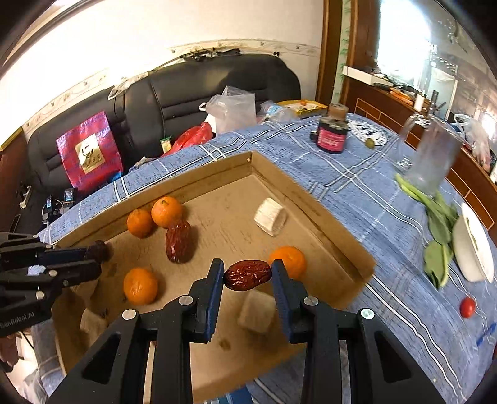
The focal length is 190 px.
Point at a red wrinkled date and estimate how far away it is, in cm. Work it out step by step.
Pixel: (244, 275)
Opposite edges: (244, 260), (250, 289)
Apparent span = √((250 − 244)² + (289 − 260)²) = 30 px
Physical span ≈ 1.9 cm
Depth = focal length × physical span ÷ apparent span = 190 × 1.9 ÷ 30 = 12.0 cm
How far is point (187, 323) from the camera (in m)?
0.068
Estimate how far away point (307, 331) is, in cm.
6.4
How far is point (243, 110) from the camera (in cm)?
65.3
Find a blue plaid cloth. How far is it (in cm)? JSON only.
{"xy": [354, 184], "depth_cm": 25.7}
